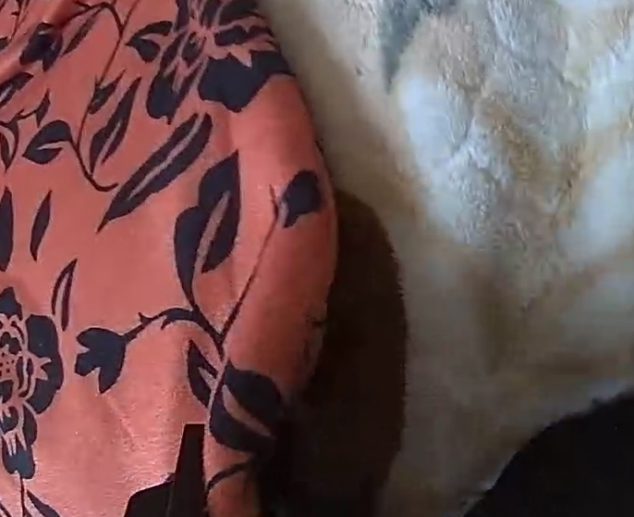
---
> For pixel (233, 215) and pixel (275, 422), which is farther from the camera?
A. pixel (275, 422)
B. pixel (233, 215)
B.
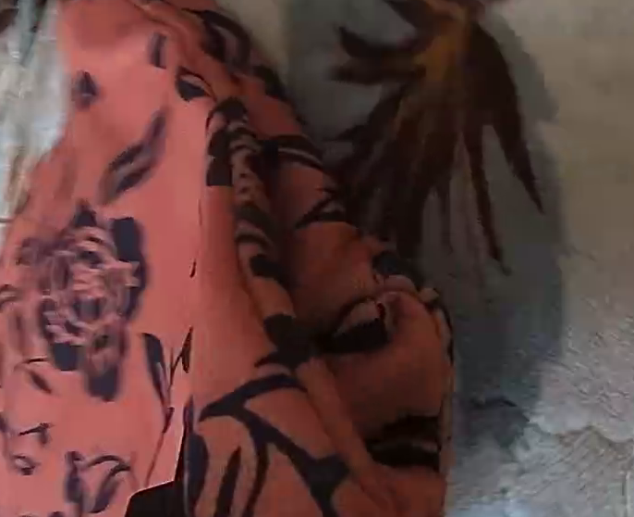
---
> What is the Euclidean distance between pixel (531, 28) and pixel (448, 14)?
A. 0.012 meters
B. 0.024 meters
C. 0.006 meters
B.
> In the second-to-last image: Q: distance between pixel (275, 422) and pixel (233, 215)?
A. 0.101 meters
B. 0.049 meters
B.
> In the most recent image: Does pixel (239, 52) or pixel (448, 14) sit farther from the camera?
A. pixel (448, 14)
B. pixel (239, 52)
B.
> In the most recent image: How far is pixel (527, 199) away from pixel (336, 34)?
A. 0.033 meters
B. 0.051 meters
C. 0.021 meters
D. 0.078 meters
D.
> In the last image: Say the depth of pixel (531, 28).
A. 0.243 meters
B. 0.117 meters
B.
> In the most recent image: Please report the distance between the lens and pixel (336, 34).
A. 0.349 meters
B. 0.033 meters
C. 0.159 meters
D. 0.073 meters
C.
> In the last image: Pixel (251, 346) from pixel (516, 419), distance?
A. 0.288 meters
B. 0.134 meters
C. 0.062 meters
C.
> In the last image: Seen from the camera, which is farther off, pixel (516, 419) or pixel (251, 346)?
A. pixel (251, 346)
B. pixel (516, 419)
B.
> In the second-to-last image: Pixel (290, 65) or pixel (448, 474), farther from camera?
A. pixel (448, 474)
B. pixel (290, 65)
B.
